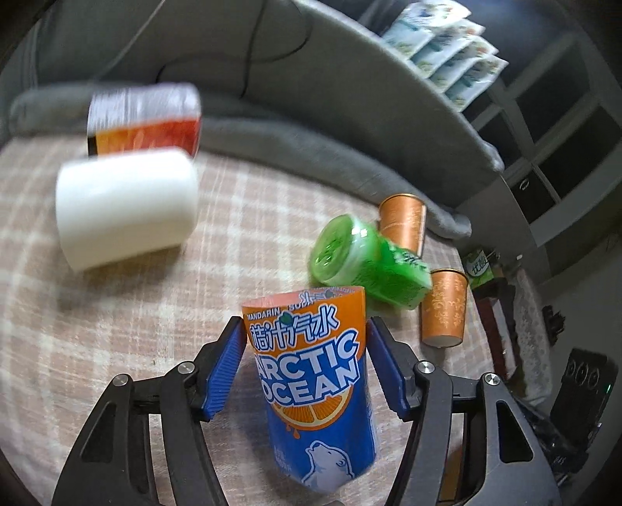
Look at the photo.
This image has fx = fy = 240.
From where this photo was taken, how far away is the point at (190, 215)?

139 millimetres

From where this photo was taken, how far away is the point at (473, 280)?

638 millimetres

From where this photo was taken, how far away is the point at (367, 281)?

199 millimetres

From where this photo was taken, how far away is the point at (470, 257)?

656 millimetres

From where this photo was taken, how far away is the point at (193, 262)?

175 millimetres

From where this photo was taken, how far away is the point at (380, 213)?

315 millimetres

